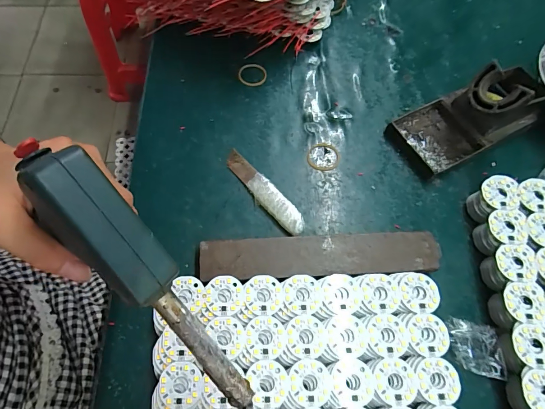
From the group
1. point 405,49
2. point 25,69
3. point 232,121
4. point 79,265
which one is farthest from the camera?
point 25,69

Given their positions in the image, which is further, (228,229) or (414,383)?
(228,229)

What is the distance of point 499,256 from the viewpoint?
0.286 metres

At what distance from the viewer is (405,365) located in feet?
0.822

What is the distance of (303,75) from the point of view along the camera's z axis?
375 mm

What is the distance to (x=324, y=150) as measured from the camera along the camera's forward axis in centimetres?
34.0

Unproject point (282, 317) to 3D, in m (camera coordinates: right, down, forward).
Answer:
(0.007, 0.088, 0.256)

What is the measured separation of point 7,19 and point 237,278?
1647mm

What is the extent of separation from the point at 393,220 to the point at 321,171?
8.1 centimetres

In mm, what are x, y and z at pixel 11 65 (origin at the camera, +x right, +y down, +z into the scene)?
(-999, -531, 1163)

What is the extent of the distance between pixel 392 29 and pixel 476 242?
0.879 ft

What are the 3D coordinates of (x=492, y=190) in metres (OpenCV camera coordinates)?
(0.190, -0.012, 0.307)

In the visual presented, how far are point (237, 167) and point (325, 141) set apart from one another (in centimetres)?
9.6

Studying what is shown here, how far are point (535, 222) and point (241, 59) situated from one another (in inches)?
12.63

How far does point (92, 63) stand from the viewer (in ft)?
3.900

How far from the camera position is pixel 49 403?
0.266m

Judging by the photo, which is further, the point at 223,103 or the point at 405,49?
the point at 405,49

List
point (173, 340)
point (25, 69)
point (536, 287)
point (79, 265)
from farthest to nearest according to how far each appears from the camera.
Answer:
point (25, 69) > point (536, 287) > point (173, 340) > point (79, 265)

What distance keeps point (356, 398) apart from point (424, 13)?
0.432 meters

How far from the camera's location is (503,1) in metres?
0.443

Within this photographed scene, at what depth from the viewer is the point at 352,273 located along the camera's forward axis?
0.279 metres

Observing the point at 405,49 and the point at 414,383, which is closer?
the point at 414,383

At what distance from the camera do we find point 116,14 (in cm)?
111.0
